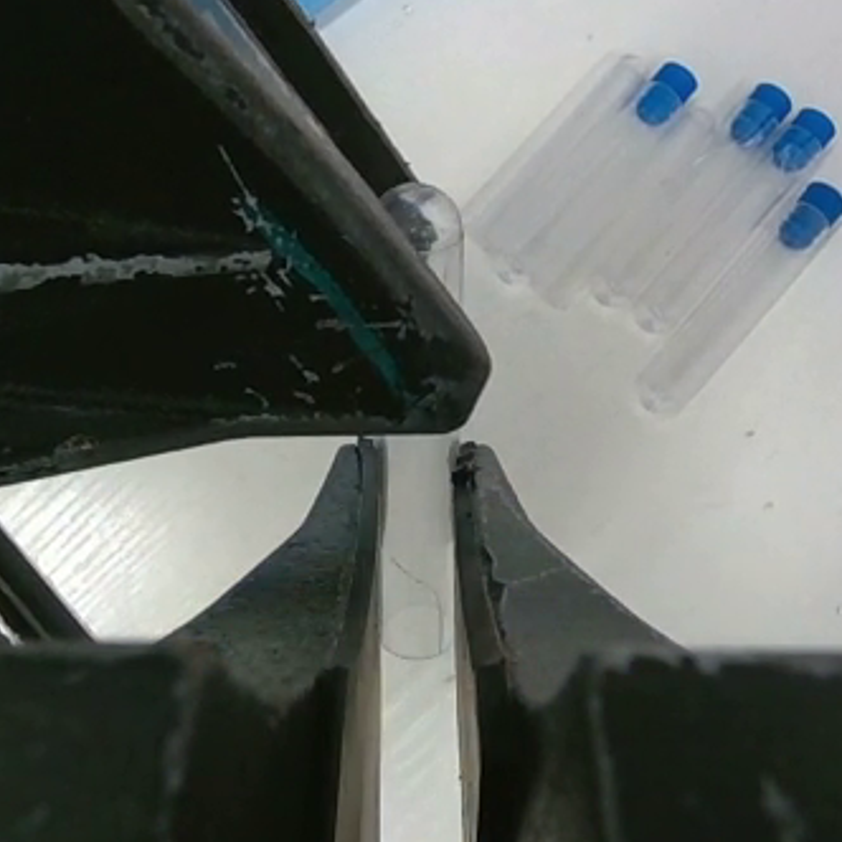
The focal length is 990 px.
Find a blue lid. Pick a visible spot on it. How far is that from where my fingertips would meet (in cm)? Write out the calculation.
Where the fingertips would meet: at (424, 465), depth ≈ 14.9 cm
Blue lid: at (767, 107), depth ≈ 29.1 cm
Forward = object depth − fingertip depth = 29.1 − 14.9 = 14.2 cm
Right of the fingertips ≈ 9.9 cm
Down from the fingertips ≈ -8.9 cm
Total distance = √(forward² + right² + down²) = √(14.2² + 9.9² + (-8.9)²) = 19.5 cm
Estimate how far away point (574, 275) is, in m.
0.290
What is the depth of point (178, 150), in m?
0.088
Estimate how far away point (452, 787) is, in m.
0.260
